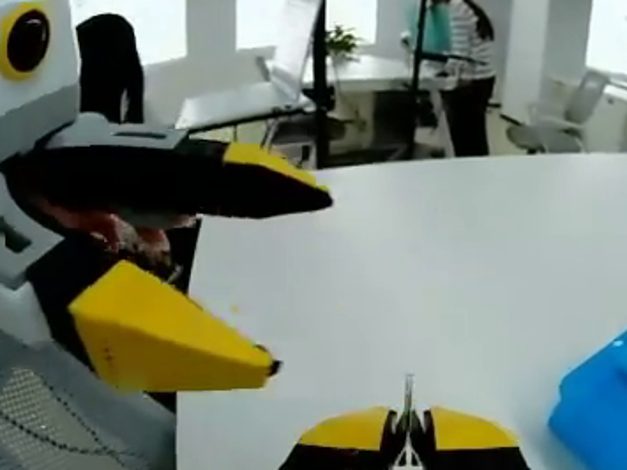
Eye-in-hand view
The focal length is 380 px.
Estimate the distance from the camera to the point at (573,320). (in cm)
~30.6cm.
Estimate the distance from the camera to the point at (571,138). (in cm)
~171.0cm.
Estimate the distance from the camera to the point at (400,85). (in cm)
~187.8cm.
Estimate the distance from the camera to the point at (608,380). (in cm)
~22.8cm.
